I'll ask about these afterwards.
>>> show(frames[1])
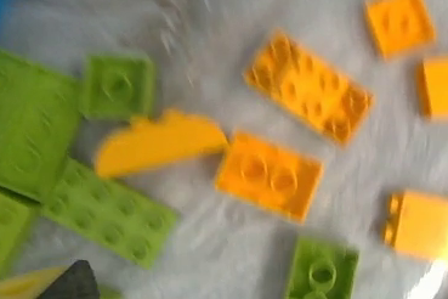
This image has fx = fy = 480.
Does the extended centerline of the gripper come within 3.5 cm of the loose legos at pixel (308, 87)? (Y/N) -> Y
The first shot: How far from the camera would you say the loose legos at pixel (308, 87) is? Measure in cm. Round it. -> 25
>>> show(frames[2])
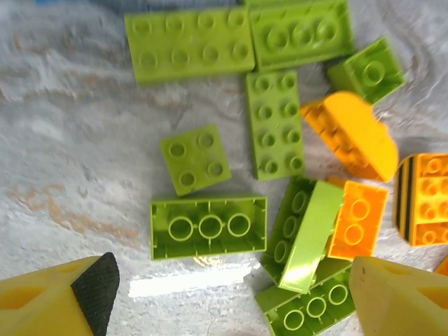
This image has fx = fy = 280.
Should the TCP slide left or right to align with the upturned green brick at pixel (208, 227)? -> left
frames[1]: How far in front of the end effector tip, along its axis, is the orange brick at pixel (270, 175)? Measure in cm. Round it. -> 13
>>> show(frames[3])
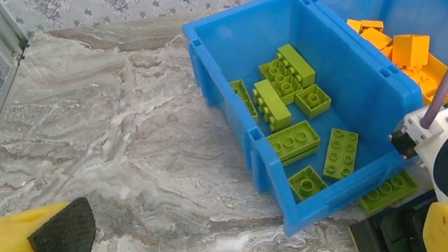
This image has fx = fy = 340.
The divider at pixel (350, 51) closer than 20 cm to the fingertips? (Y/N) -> N
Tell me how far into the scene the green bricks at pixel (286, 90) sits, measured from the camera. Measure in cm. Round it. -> 43
